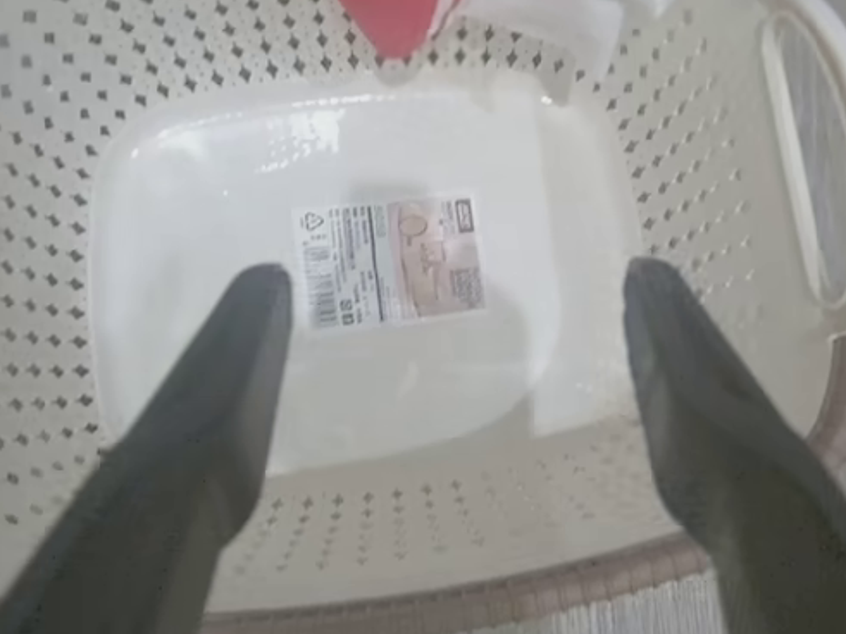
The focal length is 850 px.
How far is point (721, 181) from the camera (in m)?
0.287
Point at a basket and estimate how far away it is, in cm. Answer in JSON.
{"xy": [512, 180], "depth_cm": 42.0}
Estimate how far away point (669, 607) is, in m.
0.395
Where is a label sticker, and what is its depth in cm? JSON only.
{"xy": [390, 254], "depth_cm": 40.7}
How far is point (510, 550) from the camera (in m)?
0.252
